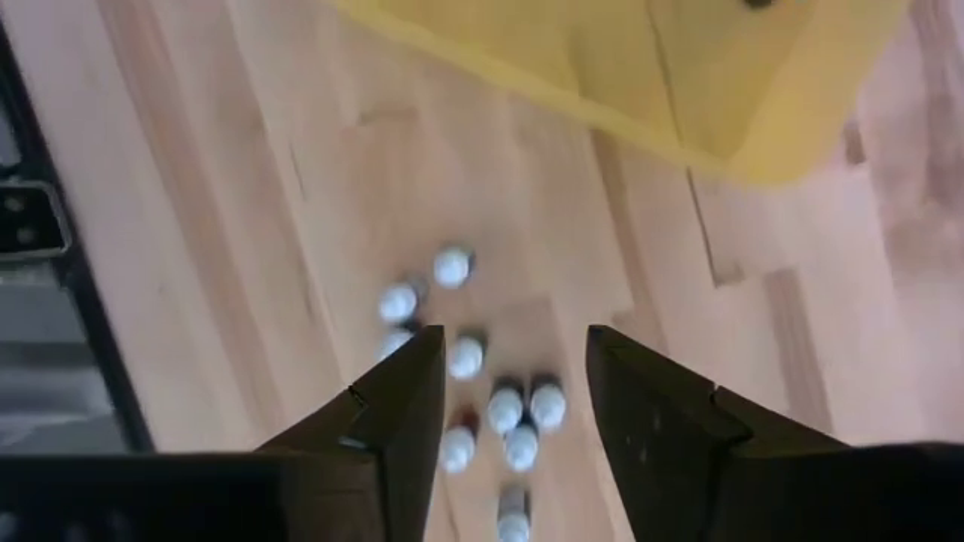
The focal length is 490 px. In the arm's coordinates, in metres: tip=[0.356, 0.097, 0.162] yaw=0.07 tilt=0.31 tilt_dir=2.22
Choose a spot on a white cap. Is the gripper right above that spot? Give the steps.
White cap: pixel (457, 452)
Going straight down, the gripper lands at: (549, 271)
Offset right in the image ≈ -0.044 m
Offset up in the image ≈ -0.091 m
Image right, in the arm's axes = (cos(yaw), sin(yaw)) = (cos(0.07), sin(0.07)) = (0.998, 0.070)
Image up, in the arm's axes = (-sin(yaw), cos(yaw)) = (-0.070, 0.998)
Move = offset right × image right + offset up × image up = -0.044 × (0.998, 0.070) + (-0.091) × (-0.070, 0.998) = (-0.038, -0.094) m
Goal = tip + move = (0.356, 0.097) + (-0.038, -0.094) = (0.318, 0.003) m
Distance to move = √((-0.038)² + (-0.094)²) = 0.101 m
Lined up (within 0.02 m)? 0.101 ≥ 0.02, so no
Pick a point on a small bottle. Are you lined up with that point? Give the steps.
Small bottle: pixel (454, 265)
Going straight down, the gripper lands at: (549, 271)
Offset right in the image ≈ -0.045 m
Offset up in the image ≈ 0.006 m
Image right, in the arm's axes = (cos(yaw), sin(yaw)) = (cos(0.07), sin(0.07)) = (0.998, 0.070)
Image up, in the arm's axes = (-sin(yaw), cos(yaw)) = (-0.070, 0.998)
Move = offset right × image right + offset up × image up = -0.045 × (0.998, 0.070) + 0.006 × (-0.070, 0.998) = (-0.045, 0.003) m
Goal = tip + move = (0.356, 0.097) + (-0.045, 0.003) = (0.311, 0.100) m
Distance to move = √((-0.045)² + 0.003²) = 0.045 m
Lined up (within 0.02 m)? 0.045 ≥ 0.02, so no
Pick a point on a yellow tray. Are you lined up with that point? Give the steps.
Yellow tray: pixel (717, 80)
Going straight down, the gripper lands at: (549, 271)
Offset right in the image ≈ 0.085 m
Offset up in the image ≈ 0.101 m
Image right, in the arm's axes = (cos(yaw), sin(yaw)) = (cos(0.07), sin(0.07)) = (0.998, 0.070)
Image up, in the arm's axes = (-sin(yaw), cos(yaw)) = (-0.070, 0.998)
Move = offset right × image right + offset up × image up = 0.085 × (0.998, 0.070) + 0.101 × (-0.070, 0.998) = (0.078, 0.107) m
Goal = tip + move = (0.356, 0.097) + (0.078, 0.107) = (0.434, 0.204) m
Distance to move = √(0.078² + 0.107²) = 0.132 m
Lined up (within 0.02 m)? 0.132 ≥ 0.02, so no
